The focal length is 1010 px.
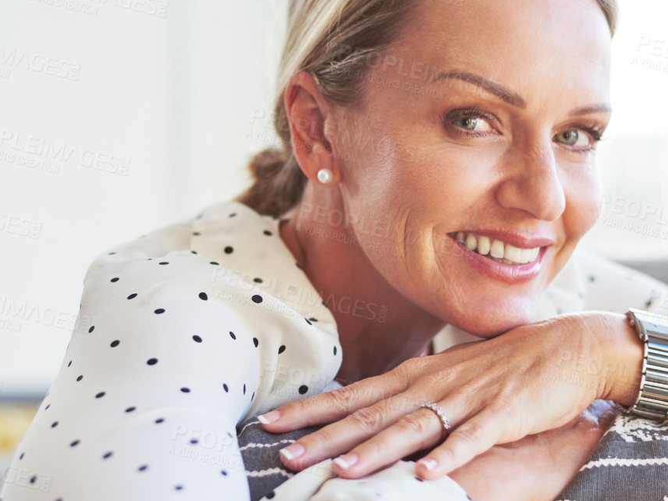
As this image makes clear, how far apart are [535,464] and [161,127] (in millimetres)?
3444

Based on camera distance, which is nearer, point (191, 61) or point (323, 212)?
point (323, 212)

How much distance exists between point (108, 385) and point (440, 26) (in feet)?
1.95

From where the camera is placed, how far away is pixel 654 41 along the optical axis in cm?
286

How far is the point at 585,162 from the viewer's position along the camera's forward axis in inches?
48.8

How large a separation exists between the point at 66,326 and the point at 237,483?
10.8ft

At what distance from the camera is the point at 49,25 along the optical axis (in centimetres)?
394

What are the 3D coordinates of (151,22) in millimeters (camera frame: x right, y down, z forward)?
(-745, -926, 4142)

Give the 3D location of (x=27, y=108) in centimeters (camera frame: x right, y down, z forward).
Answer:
(-119, -55, 390)

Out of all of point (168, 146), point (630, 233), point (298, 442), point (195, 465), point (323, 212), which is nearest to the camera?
point (195, 465)

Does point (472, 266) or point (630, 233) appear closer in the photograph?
point (472, 266)

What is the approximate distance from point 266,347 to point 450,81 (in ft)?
1.23

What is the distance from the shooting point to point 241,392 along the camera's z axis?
0.96 metres

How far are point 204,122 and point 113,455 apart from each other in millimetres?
3587

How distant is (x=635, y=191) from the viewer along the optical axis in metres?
3.11

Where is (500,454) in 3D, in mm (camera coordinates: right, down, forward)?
(155, 191, 936)

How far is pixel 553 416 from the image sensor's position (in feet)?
3.29

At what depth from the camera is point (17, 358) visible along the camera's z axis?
391cm

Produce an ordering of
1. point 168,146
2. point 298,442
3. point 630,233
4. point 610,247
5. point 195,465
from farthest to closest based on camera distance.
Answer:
1. point 168,146
2. point 630,233
3. point 610,247
4. point 298,442
5. point 195,465

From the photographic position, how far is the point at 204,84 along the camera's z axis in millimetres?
4234

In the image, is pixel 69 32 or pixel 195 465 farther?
pixel 69 32

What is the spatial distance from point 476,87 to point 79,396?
565 millimetres

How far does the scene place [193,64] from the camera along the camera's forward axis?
4.21 meters
